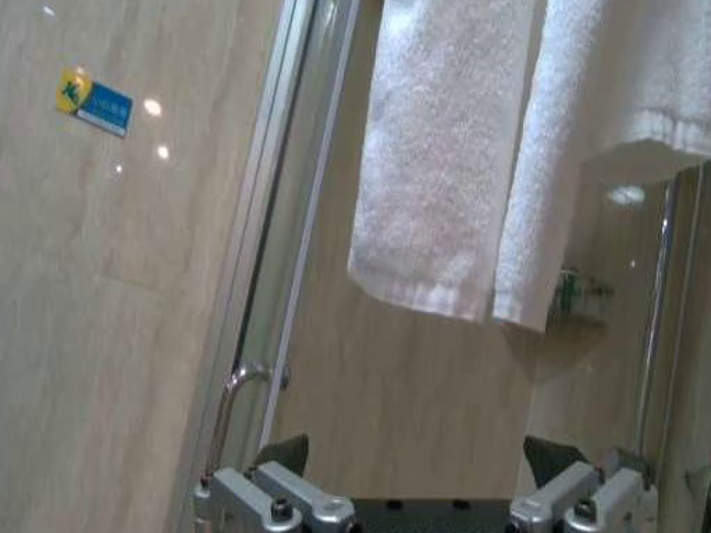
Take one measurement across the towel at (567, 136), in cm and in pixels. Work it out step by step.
True size ≈ 24.7 cm
Endpoints: (370, 110), (710, 155)
Size in pixels = √((710 − 370)² + (155 − 110)²) = 343 px
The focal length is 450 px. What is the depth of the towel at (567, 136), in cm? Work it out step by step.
Depth = focal length × true size / size in pixels = 450 × 24.7 / 343 = 32.4 cm
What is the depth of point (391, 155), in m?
0.310
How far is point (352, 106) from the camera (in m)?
1.020
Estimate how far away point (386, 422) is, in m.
1.104
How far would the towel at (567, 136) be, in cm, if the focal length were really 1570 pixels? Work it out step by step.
Depth = focal length × true size / size in pixels = 1570 × 24.7 / 343 = 113.1 cm
